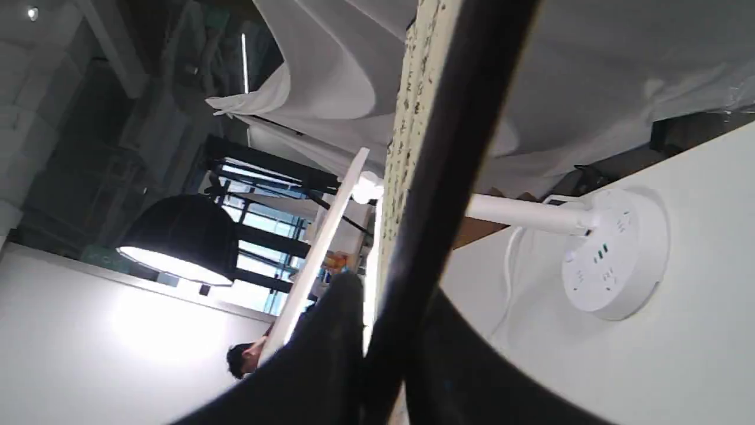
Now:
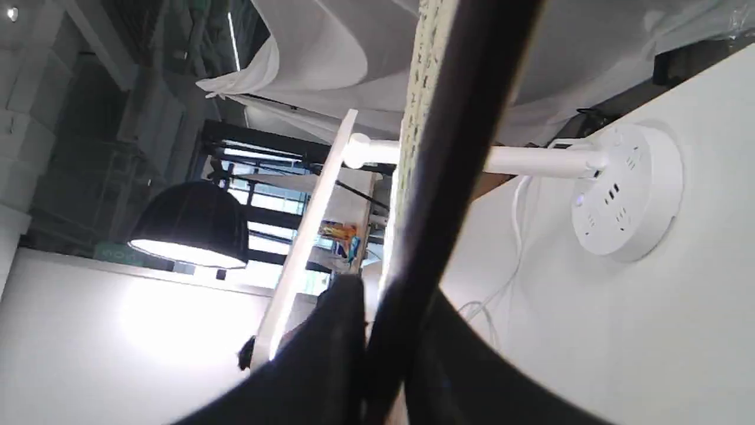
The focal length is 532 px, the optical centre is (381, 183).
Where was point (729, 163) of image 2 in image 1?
[711, 238]
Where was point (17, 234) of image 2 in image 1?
[8, 228]
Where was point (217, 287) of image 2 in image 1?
[200, 303]
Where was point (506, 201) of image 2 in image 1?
[500, 248]
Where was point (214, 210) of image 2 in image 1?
[206, 225]
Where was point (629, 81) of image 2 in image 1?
[626, 143]
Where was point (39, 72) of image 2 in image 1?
[51, 72]
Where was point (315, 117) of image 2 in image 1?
[319, 145]
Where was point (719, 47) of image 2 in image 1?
[715, 121]
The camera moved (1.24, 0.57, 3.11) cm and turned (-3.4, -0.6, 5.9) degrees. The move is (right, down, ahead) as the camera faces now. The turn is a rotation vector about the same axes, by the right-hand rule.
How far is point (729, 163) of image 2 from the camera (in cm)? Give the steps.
Same point in image 1: (711, 238)
Lens distortion: small
With the camera's turn undone = (711, 238) rotated by (3.4, 0.6, -5.9) degrees = (720, 172)
Shift in x = 720 − 729 = -9 px, too small to triangulate
Depth by eye ≈ 45.4 cm
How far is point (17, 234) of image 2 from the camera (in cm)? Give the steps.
Same point in image 1: (8, 228)
Lens distortion: small
With the camera's turn undone = (8, 228) rotated by (3.4, 0.6, -5.9) degrees = (23, 233)
Shift in x = 23 − 17 = 6 px, too small to triangulate
Depth by eye ≈ 387.6 cm
